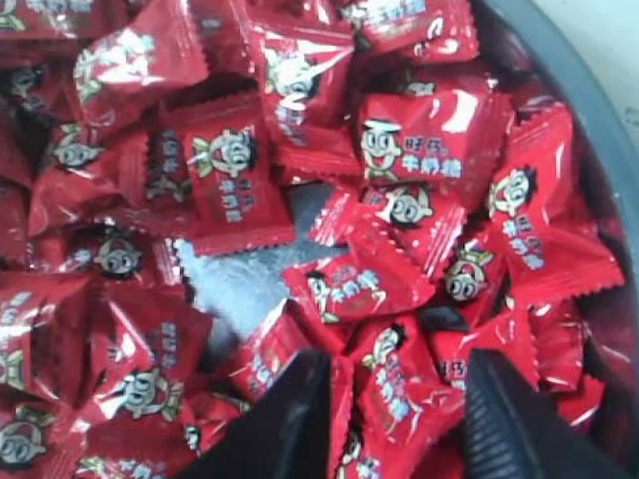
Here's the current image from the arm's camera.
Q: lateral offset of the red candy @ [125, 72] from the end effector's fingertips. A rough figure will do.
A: Left 7cm.
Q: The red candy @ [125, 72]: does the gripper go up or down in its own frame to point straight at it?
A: Up.
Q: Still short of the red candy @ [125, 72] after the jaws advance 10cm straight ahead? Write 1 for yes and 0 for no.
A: 0
